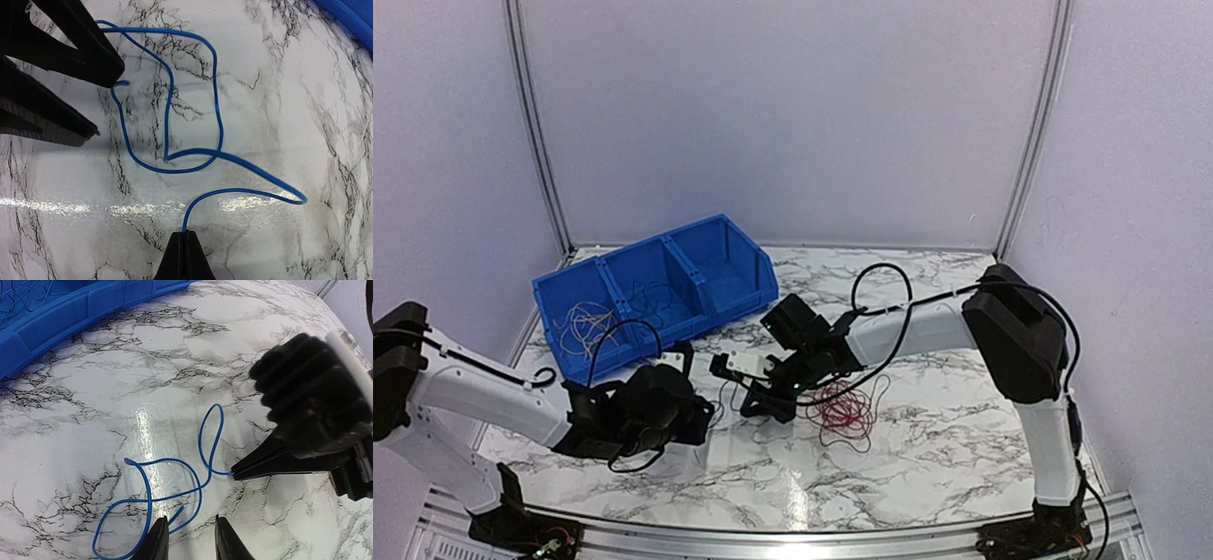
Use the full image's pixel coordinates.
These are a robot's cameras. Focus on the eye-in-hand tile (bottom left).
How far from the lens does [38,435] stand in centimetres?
12.7

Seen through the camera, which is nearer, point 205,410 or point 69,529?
point 69,529

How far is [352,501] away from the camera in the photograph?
18.6 centimetres

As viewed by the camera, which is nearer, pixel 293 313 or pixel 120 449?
pixel 120 449

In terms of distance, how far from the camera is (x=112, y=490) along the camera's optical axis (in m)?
0.13

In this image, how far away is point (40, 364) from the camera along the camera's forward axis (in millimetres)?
150

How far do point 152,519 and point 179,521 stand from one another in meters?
0.02

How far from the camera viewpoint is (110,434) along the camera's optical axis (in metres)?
0.15

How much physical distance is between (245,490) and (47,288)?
0.36m

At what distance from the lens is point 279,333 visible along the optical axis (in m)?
0.28

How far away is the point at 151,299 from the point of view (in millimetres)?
226

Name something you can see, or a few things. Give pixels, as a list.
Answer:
- thin blue cable (148, 499)

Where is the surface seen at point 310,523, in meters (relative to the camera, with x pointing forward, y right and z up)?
(0.159, 0.124, -0.102)

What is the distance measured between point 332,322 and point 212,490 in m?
0.62

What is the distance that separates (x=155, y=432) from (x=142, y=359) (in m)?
0.08

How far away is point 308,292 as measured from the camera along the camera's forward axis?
1.649 feet

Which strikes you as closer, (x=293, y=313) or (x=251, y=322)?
(x=251, y=322)

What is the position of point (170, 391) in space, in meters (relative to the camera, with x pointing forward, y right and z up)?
(0.175, -0.017, 0.029)
